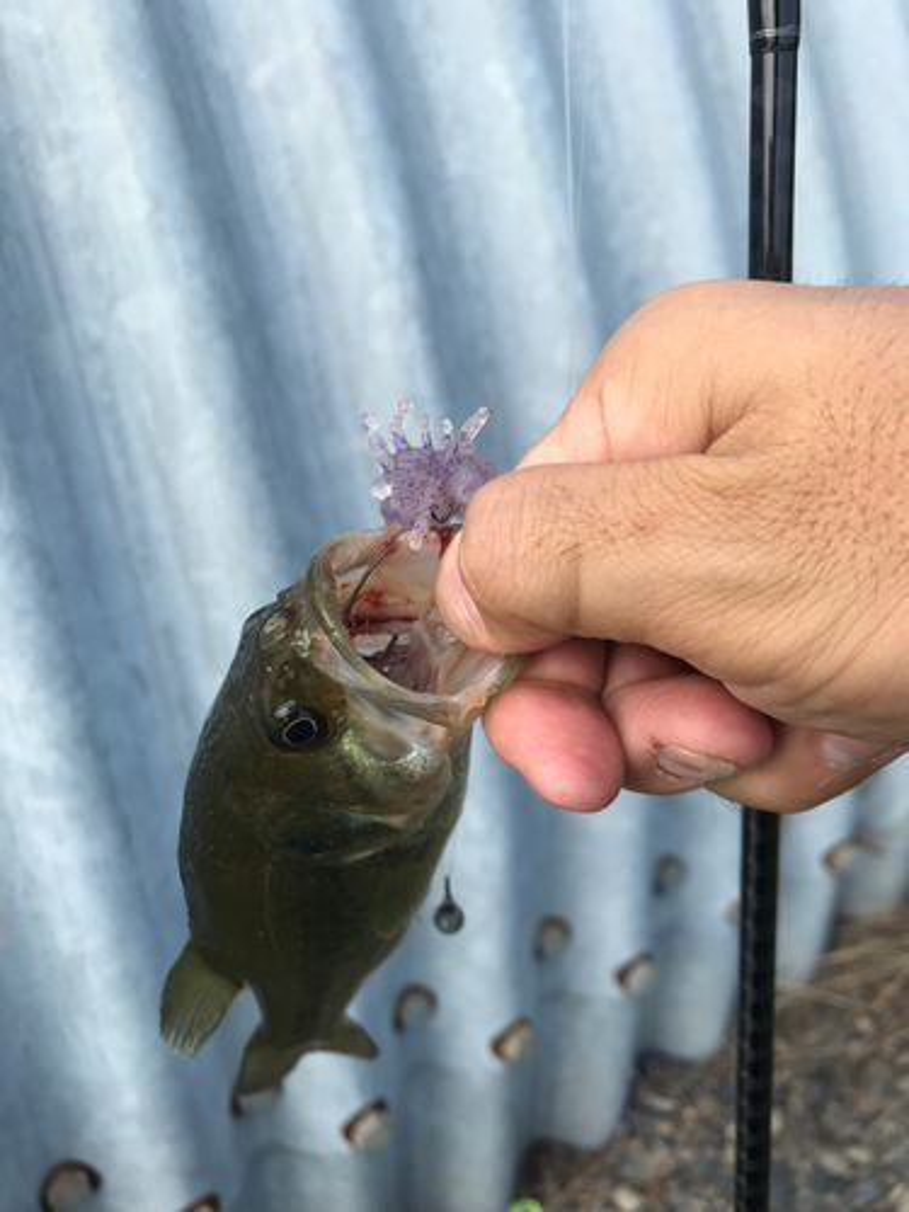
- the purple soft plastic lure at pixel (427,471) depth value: 226 millimeters
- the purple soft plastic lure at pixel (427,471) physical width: 20 millimeters
